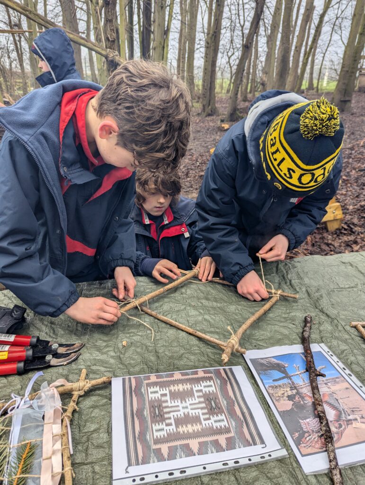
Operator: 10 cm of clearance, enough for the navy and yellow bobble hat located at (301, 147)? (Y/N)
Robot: N
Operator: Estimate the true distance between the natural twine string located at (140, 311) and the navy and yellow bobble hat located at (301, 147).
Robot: 59.5 cm
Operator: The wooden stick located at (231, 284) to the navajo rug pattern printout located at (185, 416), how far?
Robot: 50.5 cm
